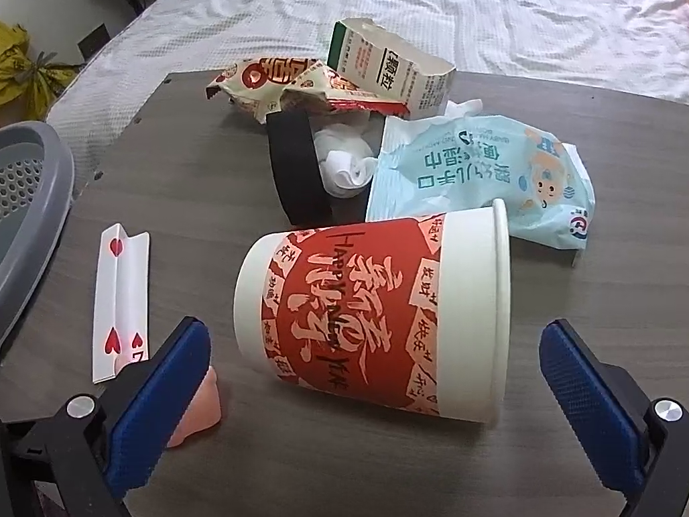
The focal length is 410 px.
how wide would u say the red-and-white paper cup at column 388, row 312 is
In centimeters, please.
About 5.4 cm.
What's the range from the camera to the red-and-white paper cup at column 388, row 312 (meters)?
That's 0.103 m.
